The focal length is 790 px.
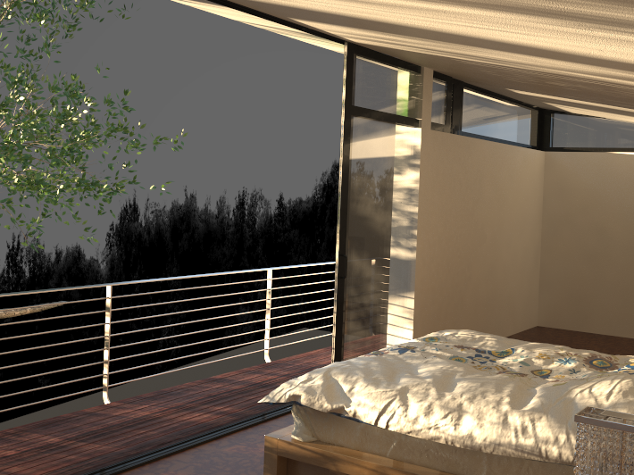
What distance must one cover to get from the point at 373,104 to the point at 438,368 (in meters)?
2.53

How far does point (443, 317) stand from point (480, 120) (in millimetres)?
1984

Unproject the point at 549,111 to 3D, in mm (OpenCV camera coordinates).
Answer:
(2643, -1433, 8756)

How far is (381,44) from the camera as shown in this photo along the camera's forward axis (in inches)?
204

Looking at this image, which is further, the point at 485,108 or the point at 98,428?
the point at 485,108

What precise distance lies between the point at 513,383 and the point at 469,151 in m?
3.86

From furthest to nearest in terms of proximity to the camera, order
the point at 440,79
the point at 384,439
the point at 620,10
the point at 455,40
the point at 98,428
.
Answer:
the point at 440,79 → the point at 98,428 → the point at 455,40 → the point at 384,439 → the point at 620,10

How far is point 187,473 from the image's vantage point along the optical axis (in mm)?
4057

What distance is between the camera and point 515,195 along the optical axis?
8080 mm

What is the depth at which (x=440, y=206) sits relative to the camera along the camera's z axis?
6.68 m

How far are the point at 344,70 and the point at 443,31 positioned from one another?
4.85 feet

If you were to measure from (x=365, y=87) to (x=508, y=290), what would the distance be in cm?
334

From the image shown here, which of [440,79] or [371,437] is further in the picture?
[440,79]

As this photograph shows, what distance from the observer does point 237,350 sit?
40011 millimetres

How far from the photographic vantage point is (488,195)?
749cm

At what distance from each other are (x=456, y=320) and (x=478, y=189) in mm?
1235

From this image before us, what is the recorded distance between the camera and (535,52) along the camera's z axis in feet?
13.6

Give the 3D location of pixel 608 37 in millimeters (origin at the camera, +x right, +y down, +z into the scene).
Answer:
(1240, -852, 3246)

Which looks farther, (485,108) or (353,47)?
(485,108)

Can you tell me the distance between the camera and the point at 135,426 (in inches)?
188

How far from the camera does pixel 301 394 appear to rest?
3.71m

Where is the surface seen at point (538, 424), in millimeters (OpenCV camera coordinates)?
(887, 748, 3143)

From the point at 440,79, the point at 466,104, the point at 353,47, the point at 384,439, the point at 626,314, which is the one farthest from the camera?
the point at 626,314
